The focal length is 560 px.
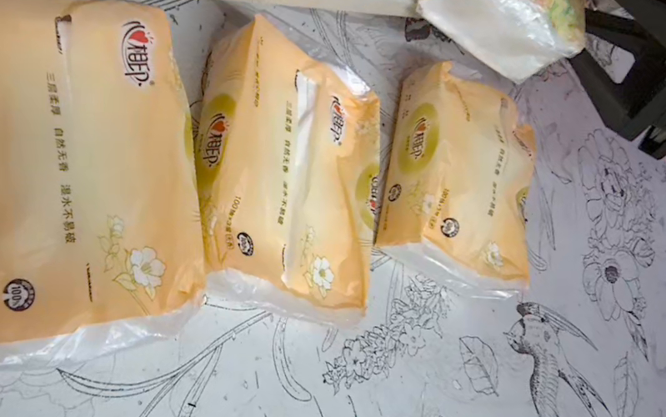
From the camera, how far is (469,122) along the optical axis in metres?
0.369

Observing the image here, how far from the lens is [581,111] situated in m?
0.569

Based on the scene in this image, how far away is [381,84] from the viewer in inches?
15.53

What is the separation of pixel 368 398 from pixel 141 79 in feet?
0.700

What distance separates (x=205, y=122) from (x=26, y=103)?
0.099 m

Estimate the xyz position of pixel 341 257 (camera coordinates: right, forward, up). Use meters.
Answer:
(0.001, 0.293, -0.023)

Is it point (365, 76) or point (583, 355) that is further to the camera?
point (583, 355)

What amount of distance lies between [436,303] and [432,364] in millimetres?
37

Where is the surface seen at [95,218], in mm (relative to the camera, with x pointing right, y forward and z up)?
(-94, 208, -4)

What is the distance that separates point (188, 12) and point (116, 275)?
0.523 ft

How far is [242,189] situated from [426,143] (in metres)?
0.143

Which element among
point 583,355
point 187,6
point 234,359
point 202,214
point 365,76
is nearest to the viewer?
point 202,214

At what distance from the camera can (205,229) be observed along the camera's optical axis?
9.71 inches

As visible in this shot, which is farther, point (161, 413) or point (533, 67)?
point (533, 67)

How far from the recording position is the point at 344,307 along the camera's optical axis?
28.5 cm

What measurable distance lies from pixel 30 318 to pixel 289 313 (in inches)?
4.82

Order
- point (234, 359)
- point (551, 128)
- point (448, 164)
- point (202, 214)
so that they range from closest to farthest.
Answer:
point (202, 214) < point (234, 359) < point (448, 164) < point (551, 128)

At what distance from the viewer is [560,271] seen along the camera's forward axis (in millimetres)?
493

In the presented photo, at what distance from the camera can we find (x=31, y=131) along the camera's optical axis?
0.645 ft

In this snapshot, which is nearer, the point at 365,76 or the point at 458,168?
the point at 458,168

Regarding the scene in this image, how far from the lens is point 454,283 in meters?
0.373

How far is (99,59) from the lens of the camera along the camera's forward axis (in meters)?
0.218

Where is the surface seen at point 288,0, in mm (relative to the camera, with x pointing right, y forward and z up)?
(-24, 277, 96)
